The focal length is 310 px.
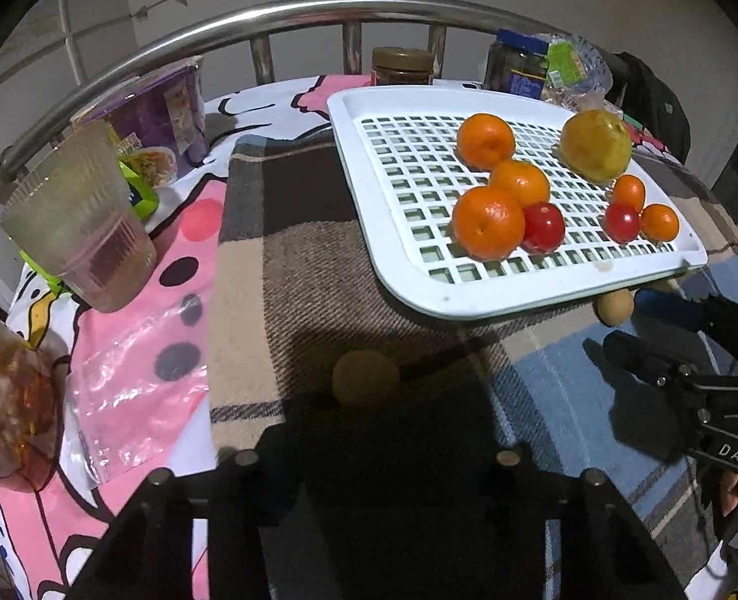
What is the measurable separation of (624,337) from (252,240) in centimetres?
21.0

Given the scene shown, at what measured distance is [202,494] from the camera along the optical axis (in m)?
0.068

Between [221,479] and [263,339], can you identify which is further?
[263,339]

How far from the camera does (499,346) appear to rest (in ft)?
0.471

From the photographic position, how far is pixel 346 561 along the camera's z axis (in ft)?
0.287

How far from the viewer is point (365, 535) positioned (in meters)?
0.095

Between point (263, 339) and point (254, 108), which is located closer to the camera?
point (263, 339)

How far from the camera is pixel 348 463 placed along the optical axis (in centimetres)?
11.2

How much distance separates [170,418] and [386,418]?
0.345 ft

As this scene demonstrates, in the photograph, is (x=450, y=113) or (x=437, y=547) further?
(x=450, y=113)

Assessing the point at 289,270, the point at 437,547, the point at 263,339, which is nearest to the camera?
the point at 437,547

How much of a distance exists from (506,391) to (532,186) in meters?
0.118

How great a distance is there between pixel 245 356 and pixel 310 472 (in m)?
0.059

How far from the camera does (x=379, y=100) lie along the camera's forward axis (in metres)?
0.254

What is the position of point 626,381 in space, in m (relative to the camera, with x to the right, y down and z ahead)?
(0.151, 0.045, 0.129)

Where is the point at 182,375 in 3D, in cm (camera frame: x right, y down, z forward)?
(-9.7, 3.7, 13.5)

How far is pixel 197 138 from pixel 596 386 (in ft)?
1.195

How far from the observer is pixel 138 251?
6.48 inches

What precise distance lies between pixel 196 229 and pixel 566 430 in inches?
10.13

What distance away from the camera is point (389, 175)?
0.199m

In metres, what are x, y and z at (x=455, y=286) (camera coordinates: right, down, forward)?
(0.034, -0.006, 0.120)

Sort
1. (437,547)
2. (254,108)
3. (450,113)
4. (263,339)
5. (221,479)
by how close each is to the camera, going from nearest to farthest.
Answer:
(221,479) → (437,547) → (263,339) → (450,113) → (254,108)

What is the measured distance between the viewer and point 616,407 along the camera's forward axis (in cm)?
12.1
